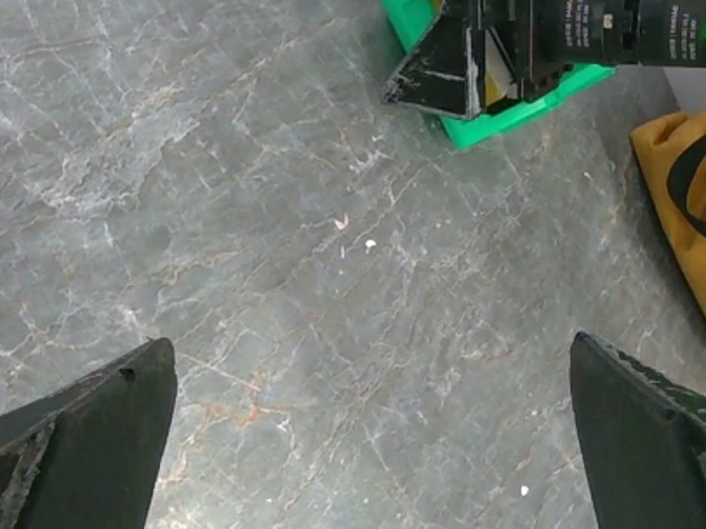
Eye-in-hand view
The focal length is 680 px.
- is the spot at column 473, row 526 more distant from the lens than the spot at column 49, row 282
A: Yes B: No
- A
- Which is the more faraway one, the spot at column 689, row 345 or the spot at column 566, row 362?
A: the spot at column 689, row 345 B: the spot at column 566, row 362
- A
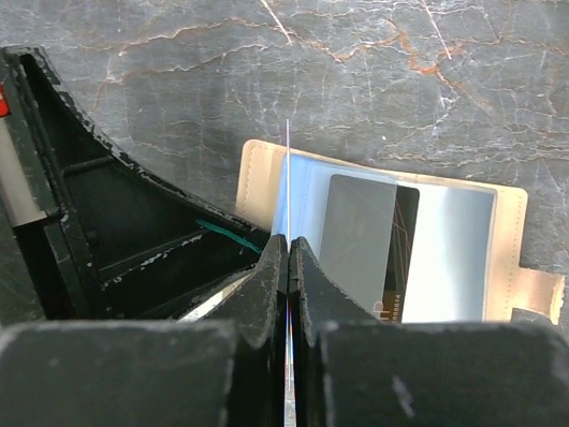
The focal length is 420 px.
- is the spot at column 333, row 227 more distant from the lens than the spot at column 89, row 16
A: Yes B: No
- B
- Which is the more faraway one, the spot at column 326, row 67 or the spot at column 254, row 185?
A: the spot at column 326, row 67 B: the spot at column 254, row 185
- A
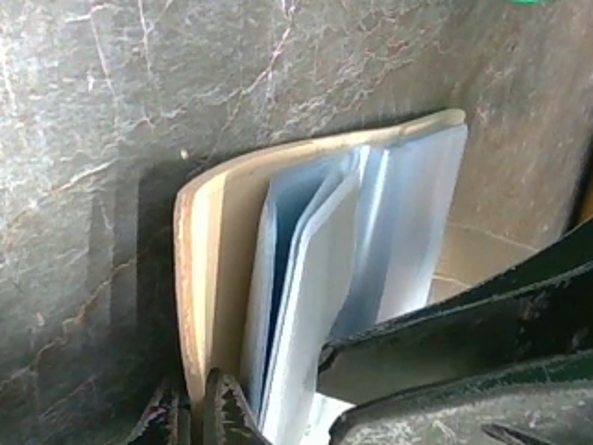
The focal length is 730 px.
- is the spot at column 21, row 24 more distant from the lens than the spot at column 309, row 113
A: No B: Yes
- A
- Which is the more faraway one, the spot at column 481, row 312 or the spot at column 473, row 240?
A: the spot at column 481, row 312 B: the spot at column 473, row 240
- B
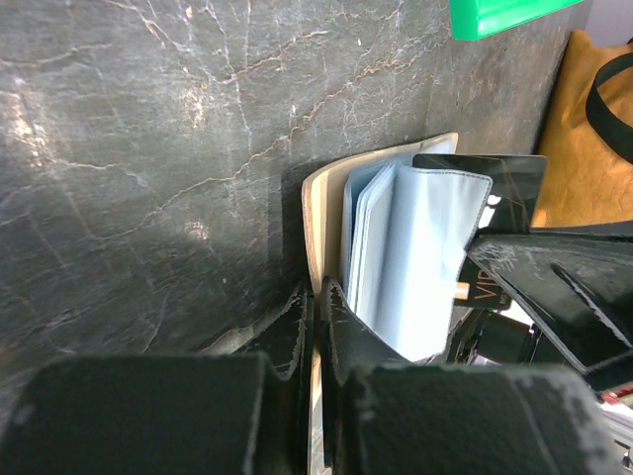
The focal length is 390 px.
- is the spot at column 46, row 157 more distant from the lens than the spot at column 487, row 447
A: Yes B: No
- A
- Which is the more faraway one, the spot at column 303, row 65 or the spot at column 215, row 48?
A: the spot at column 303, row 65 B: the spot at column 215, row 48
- A
